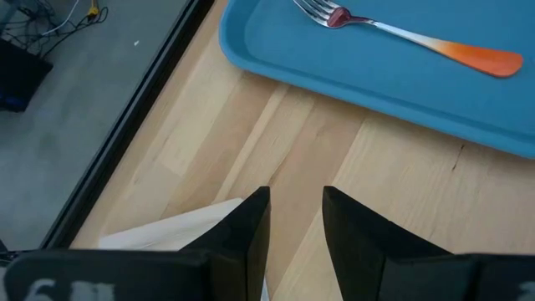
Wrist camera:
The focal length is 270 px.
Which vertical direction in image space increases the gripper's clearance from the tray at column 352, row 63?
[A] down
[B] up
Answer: [A]
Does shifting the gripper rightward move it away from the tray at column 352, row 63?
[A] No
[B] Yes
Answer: [A]
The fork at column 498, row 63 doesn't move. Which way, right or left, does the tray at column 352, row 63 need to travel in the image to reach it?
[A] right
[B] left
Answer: [A]
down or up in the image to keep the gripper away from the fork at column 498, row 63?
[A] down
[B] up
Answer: [A]
